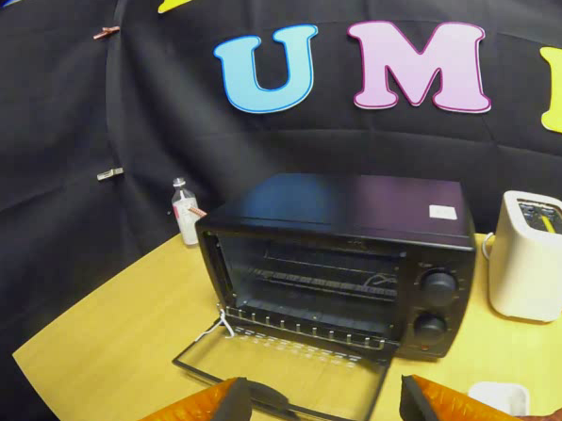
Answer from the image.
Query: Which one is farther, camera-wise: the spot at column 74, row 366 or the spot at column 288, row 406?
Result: The spot at column 74, row 366.
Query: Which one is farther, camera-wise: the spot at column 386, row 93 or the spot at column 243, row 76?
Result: The spot at column 243, row 76.
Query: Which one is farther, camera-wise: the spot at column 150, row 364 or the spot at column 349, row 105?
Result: The spot at column 349, row 105.
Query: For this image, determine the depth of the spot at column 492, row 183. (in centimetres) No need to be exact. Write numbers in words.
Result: Sixty-seven centimetres.
